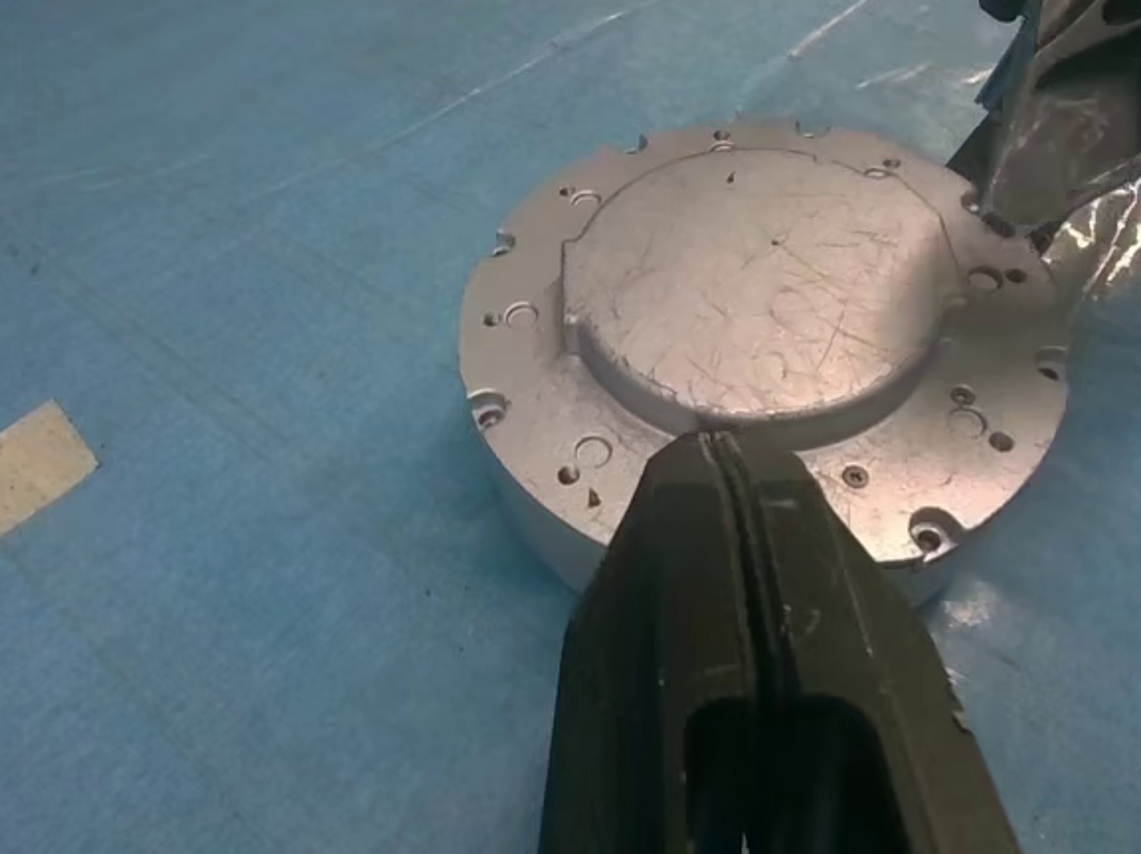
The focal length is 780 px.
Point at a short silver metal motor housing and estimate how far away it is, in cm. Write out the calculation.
Pixel: (801, 289)
Edge pixels: (462, 349), (1065, 366)
Size in the image = √((1065 − 462)² + (366 − 349)²) = 603 px
Actual size ≈ 9.0 cm
Distance from the camera = focal length × actual size / size in the image = 780 × 9.0 / 603 = 11.6 cm
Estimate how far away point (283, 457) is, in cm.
15.4
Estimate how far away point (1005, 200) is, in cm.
11.0
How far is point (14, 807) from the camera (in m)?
0.115
